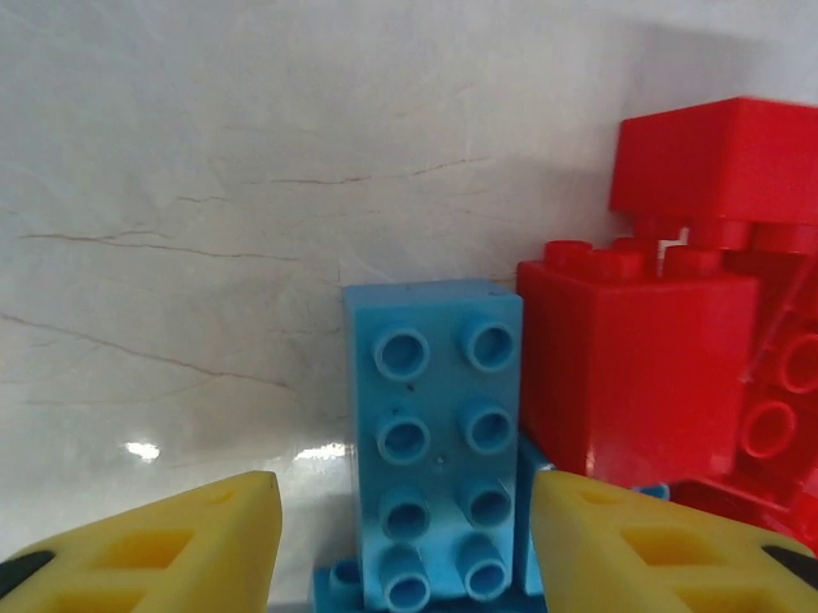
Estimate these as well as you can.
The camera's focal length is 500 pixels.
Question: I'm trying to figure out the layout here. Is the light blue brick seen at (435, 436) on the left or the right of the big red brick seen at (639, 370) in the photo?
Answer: Left

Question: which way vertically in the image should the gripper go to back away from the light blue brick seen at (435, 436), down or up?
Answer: Down

